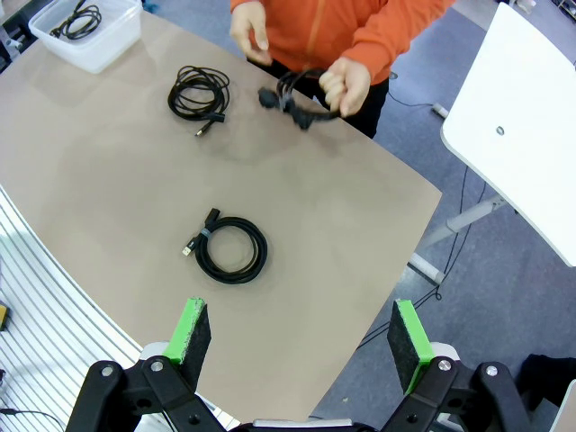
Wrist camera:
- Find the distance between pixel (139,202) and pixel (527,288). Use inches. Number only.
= 81.2
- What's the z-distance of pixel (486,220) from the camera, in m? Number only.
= 1.686
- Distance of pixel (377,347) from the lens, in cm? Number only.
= 145.0
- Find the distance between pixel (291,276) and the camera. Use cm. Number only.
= 56.4
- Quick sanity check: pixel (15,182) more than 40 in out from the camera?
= No.
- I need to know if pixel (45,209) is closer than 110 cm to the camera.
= Yes.
